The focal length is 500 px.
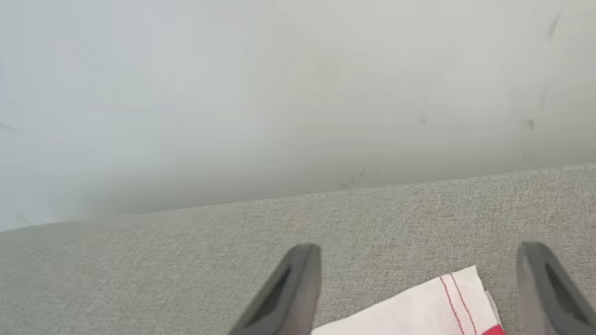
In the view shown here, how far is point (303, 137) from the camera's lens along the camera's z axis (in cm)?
47.8

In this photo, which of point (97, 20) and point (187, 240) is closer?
point (187, 240)

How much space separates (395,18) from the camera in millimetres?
342

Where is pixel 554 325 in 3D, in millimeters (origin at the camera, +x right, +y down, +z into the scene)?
(41, 26, 73)

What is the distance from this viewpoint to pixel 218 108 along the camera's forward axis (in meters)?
0.483

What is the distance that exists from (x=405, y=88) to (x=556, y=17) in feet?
0.418

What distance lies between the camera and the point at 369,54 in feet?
1.231

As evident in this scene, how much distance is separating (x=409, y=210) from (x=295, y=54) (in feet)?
0.585

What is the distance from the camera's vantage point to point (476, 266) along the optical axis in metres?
0.225

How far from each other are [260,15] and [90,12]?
0.460 feet

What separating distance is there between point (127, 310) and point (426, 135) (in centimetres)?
25.6

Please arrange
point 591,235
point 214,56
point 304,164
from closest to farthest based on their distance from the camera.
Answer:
point 591,235
point 214,56
point 304,164

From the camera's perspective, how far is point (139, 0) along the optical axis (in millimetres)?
411

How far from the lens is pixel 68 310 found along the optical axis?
352mm

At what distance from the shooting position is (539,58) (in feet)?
1.062

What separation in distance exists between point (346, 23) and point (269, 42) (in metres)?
0.067

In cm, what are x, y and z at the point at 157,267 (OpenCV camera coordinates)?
(-8.5, 6.4, 34.2)

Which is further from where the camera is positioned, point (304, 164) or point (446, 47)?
point (304, 164)

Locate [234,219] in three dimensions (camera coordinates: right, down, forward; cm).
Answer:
(-3.9, 3.4, 34.1)

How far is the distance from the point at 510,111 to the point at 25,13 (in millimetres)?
392

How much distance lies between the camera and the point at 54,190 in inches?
28.60

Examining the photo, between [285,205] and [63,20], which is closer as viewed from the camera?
[285,205]

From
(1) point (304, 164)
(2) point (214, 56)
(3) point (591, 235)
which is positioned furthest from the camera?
(1) point (304, 164)
